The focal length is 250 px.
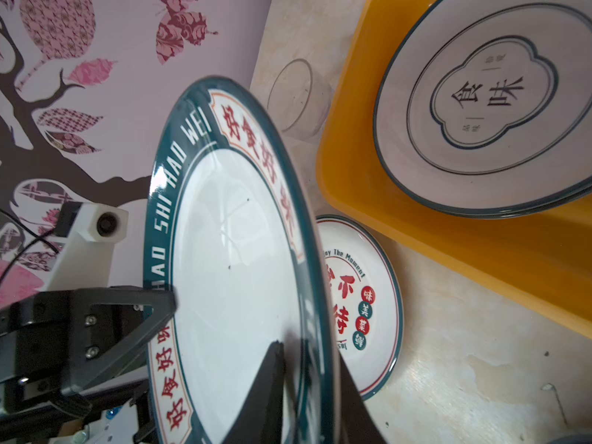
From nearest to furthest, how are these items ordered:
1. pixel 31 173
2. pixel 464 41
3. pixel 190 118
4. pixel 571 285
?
pixel 190 118 → pixel 571 285 → pixel 464 41 → pixel 31 173

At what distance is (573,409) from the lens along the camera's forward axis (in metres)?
0.17

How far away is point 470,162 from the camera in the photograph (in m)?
0.20

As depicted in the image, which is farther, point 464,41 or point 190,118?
point 464,41

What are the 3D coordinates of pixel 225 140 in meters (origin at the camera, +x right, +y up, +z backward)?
(-0.034, 0.037, -0.120)

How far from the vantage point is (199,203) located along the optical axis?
162 mm

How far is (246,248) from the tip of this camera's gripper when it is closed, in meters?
0.05

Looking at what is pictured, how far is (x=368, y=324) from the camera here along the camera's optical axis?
0.892 ft

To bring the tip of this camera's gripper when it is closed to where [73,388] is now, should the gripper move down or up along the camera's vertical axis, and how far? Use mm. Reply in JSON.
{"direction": "down", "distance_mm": 59}

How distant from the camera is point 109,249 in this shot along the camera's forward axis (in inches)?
9.42

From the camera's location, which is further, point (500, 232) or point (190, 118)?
point (500, 232)

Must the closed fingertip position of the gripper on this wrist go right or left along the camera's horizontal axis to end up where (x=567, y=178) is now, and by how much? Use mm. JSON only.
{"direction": "right", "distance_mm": 170}

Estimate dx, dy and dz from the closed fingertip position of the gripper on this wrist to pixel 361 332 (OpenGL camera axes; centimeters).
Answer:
(7.1, -6.7, -18.2)

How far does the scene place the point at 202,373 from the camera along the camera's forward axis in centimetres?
16.7

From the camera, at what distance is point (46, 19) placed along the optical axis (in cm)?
40.3

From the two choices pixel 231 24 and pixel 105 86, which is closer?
pixel 105 86

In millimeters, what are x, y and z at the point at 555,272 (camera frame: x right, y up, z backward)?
(182, -33, -170)

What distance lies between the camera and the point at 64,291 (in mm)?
192

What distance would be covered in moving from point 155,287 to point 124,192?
0.44 metres

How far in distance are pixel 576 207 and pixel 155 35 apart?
2.191 feet

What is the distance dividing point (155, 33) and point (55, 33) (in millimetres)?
155

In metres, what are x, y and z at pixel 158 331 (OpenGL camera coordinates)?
(-0.102, -0.076, -0.192)

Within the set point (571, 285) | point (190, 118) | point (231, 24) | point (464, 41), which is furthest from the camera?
point (231, 24)

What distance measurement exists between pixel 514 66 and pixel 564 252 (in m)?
0.14

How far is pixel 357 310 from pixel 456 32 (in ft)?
0.91

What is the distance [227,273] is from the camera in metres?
0.15

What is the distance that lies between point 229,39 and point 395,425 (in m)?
0.71
